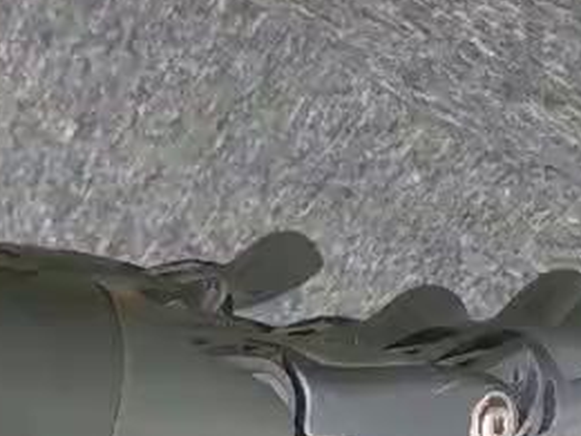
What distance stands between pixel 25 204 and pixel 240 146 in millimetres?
249

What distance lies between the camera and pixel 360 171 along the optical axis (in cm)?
82.4

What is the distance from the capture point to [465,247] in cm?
83.1

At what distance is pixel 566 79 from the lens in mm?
711

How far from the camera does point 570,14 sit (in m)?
0.681

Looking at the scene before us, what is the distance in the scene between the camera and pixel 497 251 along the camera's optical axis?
821 mm

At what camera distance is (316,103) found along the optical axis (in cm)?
80.1

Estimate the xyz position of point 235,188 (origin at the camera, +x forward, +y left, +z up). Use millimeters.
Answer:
(880, 46, 28)

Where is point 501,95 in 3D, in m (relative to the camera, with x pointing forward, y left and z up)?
(0.738, -0.166, 0.096)

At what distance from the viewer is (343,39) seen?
2.489ft

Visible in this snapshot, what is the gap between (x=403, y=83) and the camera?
76.2cm

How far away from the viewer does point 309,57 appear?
2.556ft

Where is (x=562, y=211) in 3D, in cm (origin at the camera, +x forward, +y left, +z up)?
(77.9, -22.4, 0.5)

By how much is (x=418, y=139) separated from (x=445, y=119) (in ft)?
0.101
